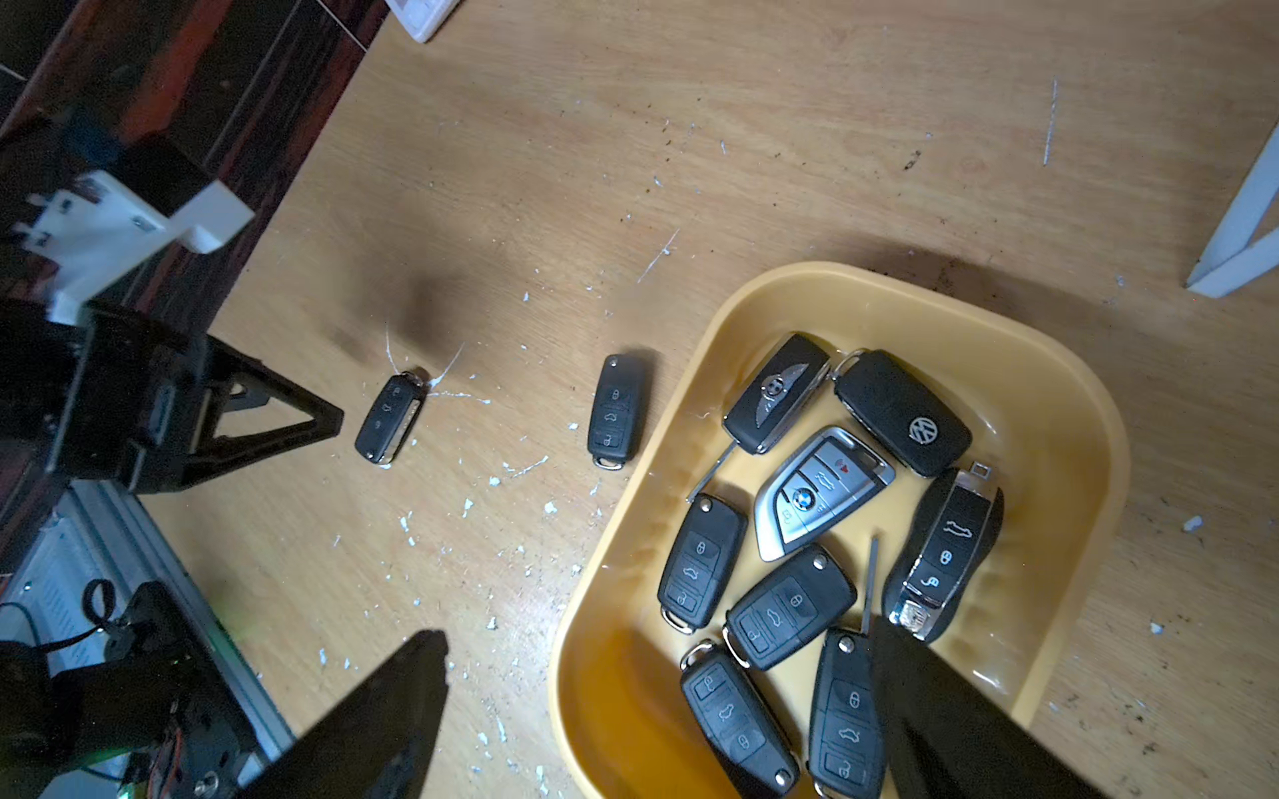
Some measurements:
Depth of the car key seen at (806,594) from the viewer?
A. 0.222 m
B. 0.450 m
A.
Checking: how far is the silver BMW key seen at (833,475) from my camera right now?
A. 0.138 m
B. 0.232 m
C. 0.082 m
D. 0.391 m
B.
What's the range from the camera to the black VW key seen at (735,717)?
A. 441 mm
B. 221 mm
B.
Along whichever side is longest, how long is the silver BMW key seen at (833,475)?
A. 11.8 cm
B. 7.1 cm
B.
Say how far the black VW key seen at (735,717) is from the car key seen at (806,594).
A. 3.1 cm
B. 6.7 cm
B.
